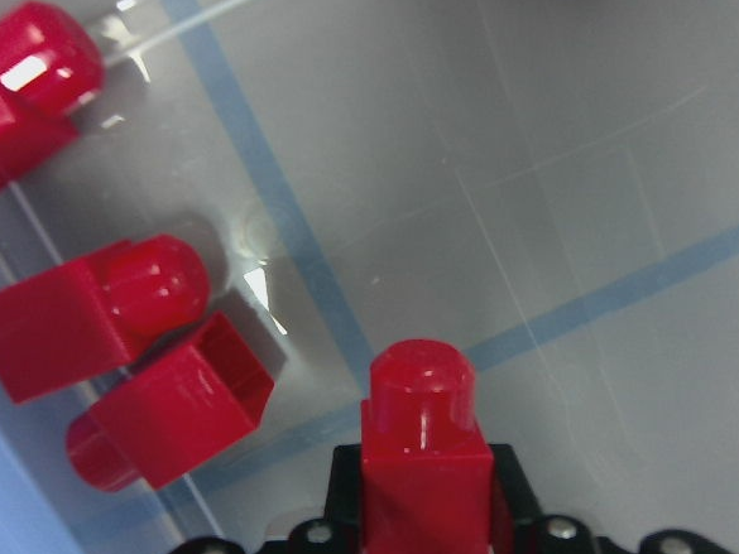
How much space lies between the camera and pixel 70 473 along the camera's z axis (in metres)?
0.180

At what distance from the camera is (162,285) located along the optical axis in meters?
0.159

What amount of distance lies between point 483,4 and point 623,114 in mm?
56

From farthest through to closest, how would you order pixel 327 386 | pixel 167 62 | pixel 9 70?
pixel 327 386, pixel 167 62, pixel 9 70

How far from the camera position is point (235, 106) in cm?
18.1

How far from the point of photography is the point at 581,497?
215 mm

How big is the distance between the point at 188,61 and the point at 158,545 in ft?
0.532

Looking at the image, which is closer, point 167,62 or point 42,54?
point 42,54

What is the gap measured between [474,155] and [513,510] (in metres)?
0.108

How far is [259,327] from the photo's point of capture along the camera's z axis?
0.196 m

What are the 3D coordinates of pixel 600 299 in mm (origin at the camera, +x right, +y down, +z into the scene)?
(79, 8, 198)

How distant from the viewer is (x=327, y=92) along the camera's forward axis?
18.1cm

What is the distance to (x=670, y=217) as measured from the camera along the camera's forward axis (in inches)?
7.60

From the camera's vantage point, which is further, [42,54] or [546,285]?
[546,285]

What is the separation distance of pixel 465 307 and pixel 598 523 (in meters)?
0.099

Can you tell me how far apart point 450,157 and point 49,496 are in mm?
159

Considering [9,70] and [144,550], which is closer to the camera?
[9,70]

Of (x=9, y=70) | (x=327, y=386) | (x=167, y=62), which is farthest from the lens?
(x=327, y=386)

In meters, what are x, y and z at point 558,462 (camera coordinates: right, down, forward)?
(0.068, 0.067, 0.211)

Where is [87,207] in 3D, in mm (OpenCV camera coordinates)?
(-89, -22, 186)

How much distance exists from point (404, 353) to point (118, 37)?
127 millimetres

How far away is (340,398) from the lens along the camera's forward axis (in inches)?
7.99

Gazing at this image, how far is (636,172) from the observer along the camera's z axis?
0.189 meters
